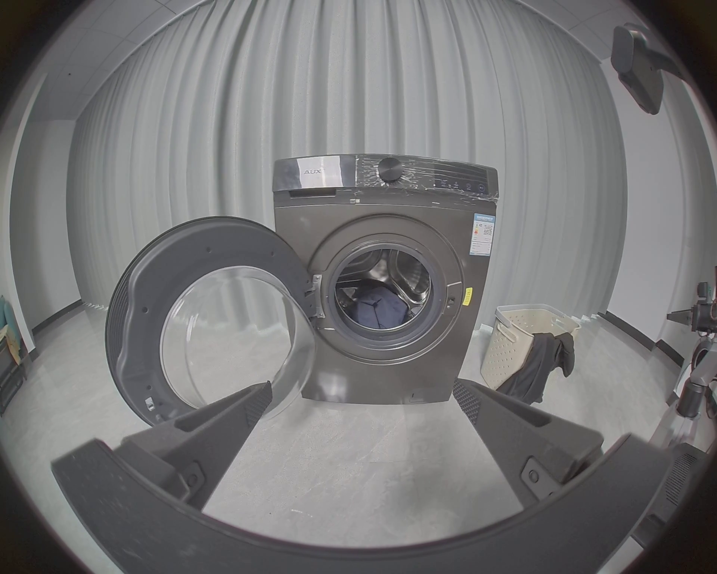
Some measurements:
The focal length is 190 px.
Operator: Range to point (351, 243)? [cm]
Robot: 49.6
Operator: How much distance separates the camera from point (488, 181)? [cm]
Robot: 40.4
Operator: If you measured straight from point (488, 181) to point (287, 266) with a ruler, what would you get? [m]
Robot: 0.539
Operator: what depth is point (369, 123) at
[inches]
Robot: 32.5
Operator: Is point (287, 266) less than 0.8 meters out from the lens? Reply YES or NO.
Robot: YES
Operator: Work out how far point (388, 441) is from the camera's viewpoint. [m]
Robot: 0.552
